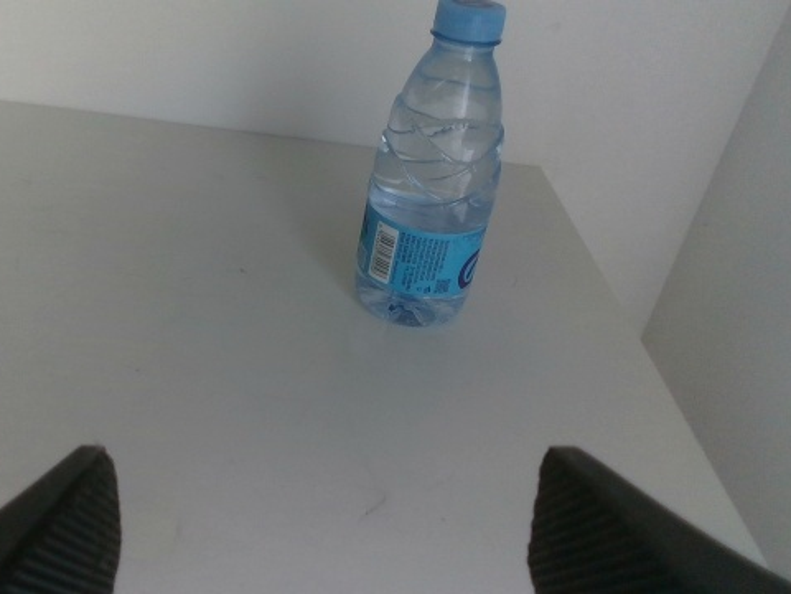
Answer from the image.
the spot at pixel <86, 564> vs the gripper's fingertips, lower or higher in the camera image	lower
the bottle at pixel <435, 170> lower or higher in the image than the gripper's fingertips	higher
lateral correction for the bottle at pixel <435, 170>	6.3 centimetres to the right
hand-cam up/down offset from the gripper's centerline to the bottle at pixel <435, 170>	0.2 centimetres up
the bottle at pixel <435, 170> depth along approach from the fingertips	26.4 centimetres
